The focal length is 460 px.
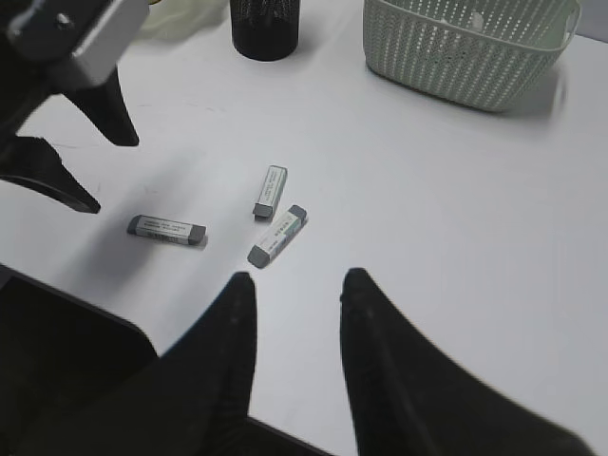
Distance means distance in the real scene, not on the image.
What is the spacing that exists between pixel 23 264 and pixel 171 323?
0.408ft

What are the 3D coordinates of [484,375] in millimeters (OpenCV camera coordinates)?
(124, 115, 326)

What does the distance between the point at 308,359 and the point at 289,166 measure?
0.18 m

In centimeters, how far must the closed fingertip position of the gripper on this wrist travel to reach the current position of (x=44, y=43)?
15.6

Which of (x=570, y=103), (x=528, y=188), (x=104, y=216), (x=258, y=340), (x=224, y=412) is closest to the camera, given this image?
(x=224, y=412)

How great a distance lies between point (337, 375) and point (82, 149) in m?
0.29

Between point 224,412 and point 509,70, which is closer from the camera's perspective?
point 224,412

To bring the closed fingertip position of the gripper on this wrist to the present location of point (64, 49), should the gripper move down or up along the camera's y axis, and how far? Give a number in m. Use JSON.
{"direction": "up", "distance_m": 0.091}

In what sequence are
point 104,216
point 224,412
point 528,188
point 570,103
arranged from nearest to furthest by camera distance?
1. point 224,412
2. point 104,216
3. point 528,188
4. point 570,103

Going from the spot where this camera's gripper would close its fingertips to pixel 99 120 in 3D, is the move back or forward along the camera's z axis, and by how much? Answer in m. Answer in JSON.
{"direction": "forward", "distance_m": 0.164}

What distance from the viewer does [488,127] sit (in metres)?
0.47

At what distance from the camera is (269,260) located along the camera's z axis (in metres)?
0.37

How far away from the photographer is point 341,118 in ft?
1.53

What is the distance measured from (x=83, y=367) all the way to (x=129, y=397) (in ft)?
0.93

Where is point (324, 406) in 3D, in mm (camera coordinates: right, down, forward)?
(12, 128, 308)

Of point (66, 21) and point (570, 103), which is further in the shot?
point (570, 103)

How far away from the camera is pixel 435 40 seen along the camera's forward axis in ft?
1.43

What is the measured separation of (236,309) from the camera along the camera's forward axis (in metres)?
0.10

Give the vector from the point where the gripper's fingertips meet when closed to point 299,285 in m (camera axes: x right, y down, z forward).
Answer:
(-0.004, 0.032, 0.235)

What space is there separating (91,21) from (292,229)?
21.8 cm

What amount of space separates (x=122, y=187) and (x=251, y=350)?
32.9 centimetres

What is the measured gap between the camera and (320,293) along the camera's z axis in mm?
354

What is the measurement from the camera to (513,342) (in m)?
0.34

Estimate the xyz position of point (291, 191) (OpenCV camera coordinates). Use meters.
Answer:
(-0.013, -0.017, 0.408)

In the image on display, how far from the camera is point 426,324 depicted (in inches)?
13.57

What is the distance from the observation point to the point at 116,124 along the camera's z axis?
0.29 meters

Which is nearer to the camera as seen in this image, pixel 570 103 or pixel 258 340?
pixel 258 340
